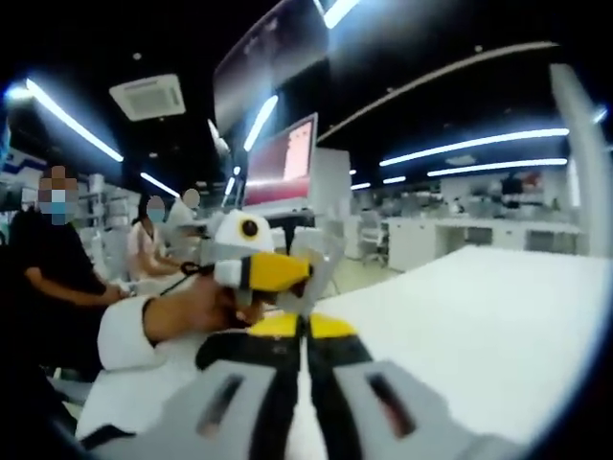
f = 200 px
Which is closer: pixel 384,235, pixel 310,176? pixel 310,176
Not the pixel distance, the real one: how far is pixel 457,253 from pixel 384,235 in mm? 2473
I'm wondering how far pixel 310,176 is from pixel 139,275. (Unit: mm) 1320
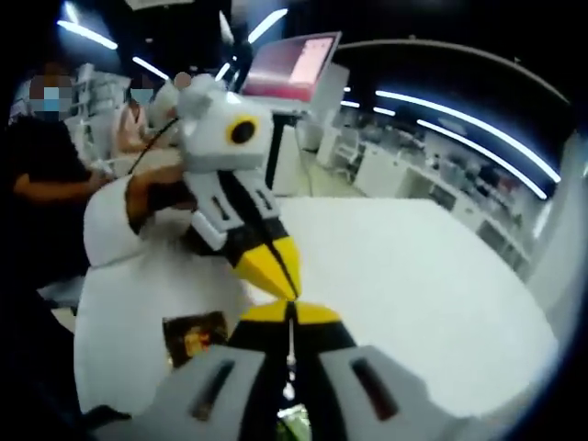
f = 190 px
Which is closer: pixel 421,101, pixel 404,322? pixel 404,322
Not the pixel distance, the real one: how far is pixel 421,101 from pixel 386,183 in mm? 3083
I'm wondering how far pixel 419,180 is from pixel 375,117. (Unit: mm) 2932
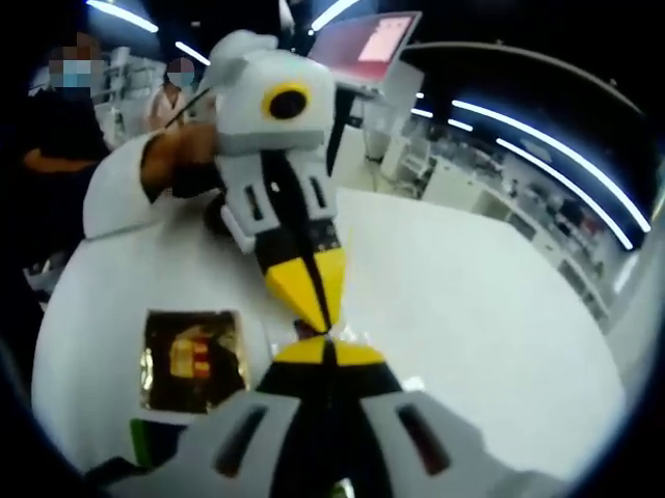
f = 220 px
Which is closer: pixel 218,155, pixel 501,313? pixel 218,155
Not the pixel distance, the real one: how far is pixel 485,399 from pixel 255,208 in mm? 228
I'm wondering how far pixel 286,396 is from pixel 269,75. (Unit: mm) 148
